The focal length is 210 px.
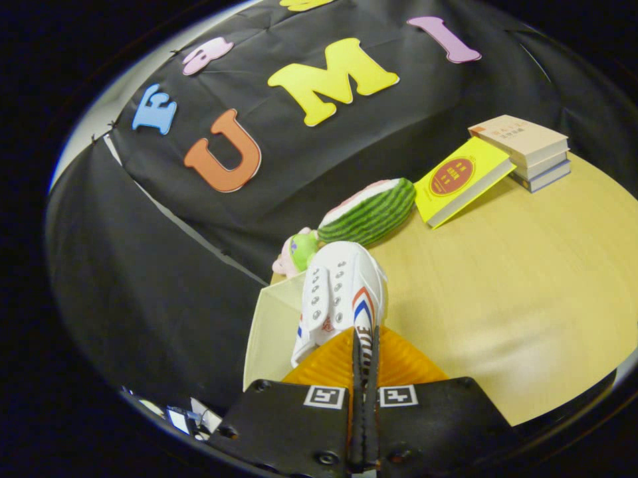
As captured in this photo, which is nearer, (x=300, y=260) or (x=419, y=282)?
(x=419, y=282)

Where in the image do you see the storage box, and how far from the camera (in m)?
[269,332], 0.400 m

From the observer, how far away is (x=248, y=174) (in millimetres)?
744

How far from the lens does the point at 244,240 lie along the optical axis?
0.957 metres

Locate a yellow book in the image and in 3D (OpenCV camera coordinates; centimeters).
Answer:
[462,179], at (32.9, -16.6, 40.1)

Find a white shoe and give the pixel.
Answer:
[338, 291]

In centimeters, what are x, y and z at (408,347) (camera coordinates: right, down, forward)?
(4.9, 7.5, 10.3)

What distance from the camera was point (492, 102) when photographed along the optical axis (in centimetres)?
41.9

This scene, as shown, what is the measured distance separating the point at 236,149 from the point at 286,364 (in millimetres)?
772

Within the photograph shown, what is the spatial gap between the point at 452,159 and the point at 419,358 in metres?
0.586

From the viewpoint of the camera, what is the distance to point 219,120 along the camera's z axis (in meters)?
0.602

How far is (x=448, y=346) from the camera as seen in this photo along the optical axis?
26.2 cm

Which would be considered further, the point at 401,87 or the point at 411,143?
the point at 411,143

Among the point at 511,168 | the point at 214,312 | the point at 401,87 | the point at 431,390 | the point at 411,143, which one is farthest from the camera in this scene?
the point at 214,312

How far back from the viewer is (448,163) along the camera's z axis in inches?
18.65

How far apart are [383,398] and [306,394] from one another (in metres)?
0.030

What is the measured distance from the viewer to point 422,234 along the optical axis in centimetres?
48.9

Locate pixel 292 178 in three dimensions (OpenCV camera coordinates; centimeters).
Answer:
(-10.3, -25.0, 74.7)

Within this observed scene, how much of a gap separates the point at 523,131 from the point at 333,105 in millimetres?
586

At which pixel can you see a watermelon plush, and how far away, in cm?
[369,213], 50.1 cm

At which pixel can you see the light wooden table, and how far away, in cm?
[531, 285], 22.1 cm

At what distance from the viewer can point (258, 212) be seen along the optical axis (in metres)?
0.852
